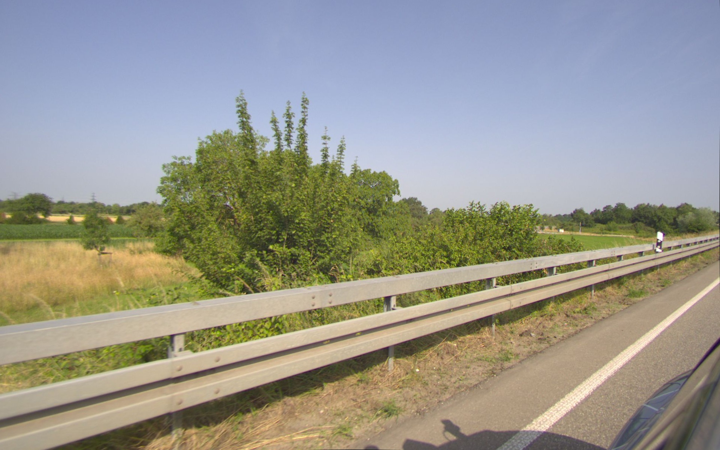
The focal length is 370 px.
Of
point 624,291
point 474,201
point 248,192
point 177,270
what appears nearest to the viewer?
point 177,270

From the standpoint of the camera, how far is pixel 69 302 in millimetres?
18099

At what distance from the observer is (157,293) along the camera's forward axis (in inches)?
821

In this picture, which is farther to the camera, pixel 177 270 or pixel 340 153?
pixel 340 153

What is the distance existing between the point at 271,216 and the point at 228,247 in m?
1.29

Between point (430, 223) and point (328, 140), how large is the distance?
594cm

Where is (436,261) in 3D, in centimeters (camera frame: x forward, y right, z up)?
(939, 206, -98)

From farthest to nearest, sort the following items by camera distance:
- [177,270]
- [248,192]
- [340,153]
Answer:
[340,153] → [248,192] → [177,270]

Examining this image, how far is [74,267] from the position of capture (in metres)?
24.0

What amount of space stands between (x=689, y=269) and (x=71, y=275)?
28.2 m

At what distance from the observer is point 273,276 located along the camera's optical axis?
6518 millimetres

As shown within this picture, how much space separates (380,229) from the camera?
64611 millimetres

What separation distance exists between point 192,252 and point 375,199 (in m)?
55.8

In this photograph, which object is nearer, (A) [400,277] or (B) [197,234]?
(B) [197,234]

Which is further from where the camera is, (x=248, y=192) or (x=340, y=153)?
(x=340, y=153)

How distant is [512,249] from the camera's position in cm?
1146

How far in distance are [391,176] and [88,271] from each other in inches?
2106

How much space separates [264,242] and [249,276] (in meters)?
0.76

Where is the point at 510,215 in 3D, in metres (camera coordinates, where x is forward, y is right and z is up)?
(12.95, 5.41, 0.17)

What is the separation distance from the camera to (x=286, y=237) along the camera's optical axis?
7.28m

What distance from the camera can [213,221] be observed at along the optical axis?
7615mm

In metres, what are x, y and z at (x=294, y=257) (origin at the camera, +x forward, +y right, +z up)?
(7.06, -1.14, -0.66)

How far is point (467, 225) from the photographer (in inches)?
489
